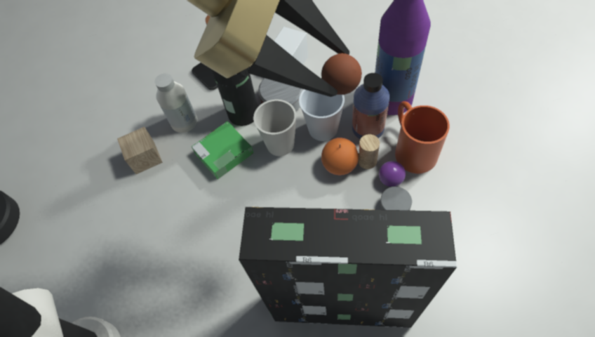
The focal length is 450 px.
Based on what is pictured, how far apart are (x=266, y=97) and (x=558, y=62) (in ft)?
1.84

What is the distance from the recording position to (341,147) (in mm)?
742

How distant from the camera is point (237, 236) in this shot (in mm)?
740

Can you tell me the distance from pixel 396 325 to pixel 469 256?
16.1cm

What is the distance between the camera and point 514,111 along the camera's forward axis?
0.82 m

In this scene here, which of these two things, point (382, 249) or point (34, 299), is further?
point (34, 299)

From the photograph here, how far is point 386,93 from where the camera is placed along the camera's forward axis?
73.7 cm

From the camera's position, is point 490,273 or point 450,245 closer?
point 450,245

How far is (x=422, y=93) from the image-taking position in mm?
854

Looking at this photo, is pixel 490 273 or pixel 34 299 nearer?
pixel 34 299

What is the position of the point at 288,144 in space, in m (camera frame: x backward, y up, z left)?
(-0.778, 0.042, 0.016)

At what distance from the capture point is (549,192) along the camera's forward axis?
2.420 feet

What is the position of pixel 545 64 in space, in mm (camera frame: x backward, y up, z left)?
(-866, 198, -473)

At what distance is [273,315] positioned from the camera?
2.073ft

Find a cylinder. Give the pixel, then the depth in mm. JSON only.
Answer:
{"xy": [396, 199], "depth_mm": 726}

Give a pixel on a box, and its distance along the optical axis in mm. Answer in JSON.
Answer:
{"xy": [347, 263], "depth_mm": 411}

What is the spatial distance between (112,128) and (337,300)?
1.878 ft

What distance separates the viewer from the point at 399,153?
759 millimetres

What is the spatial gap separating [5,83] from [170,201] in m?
0.49

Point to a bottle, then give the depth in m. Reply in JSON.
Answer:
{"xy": [175, 104], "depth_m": 0.781}
